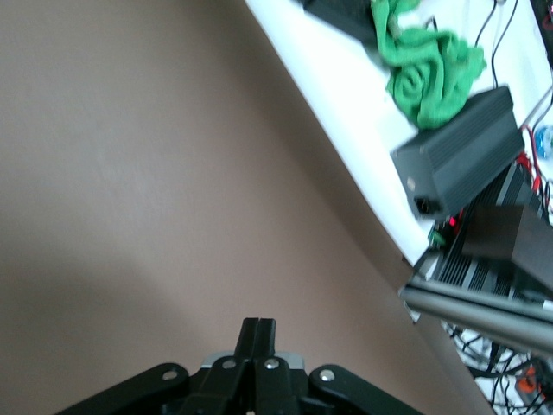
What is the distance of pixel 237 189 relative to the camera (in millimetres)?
367

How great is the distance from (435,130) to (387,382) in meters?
0.37

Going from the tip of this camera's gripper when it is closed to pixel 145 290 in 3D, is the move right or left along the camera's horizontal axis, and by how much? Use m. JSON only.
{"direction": "left", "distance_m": 0.120}

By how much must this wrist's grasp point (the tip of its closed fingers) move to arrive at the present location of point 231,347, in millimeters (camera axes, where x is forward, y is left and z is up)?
(204, 43, -89)

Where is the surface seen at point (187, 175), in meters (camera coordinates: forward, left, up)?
(0.341, 0.094, 0.036)

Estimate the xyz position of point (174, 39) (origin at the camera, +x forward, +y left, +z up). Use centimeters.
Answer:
(33.1, 10.4, 17.1)

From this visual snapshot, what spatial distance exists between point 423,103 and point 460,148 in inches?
3.23

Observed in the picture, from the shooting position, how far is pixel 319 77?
422mm

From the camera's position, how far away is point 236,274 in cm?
36.9

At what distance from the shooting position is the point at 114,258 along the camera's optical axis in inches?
12.26

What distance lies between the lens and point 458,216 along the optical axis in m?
0.52

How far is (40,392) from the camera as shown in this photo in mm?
287

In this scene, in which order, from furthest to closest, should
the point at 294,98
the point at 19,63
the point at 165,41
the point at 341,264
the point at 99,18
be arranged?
the point at 341,264, the point at 294,98, the point at 165,41, the point at 99,18, the point at 19,63

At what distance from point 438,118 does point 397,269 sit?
225 mm

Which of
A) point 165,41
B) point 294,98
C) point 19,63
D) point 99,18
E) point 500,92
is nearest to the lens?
point 19,63

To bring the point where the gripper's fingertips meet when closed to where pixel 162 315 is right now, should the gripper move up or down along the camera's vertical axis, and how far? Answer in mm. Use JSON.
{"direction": "down", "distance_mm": 41}

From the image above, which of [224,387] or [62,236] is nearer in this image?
[224,387]

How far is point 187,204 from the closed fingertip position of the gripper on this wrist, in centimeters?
20.8

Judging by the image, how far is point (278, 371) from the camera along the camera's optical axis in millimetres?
113

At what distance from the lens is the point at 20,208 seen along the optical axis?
27.7 centimetres

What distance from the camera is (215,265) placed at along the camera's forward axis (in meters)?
0.36

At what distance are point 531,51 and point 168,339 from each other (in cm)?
80.0

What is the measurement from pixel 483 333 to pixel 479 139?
0.894ft

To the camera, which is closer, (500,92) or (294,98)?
(294,98)

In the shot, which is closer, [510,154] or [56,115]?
[56,115]

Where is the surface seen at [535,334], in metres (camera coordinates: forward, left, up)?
(0.335, -0.258, -0.124)

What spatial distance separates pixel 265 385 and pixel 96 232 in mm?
262
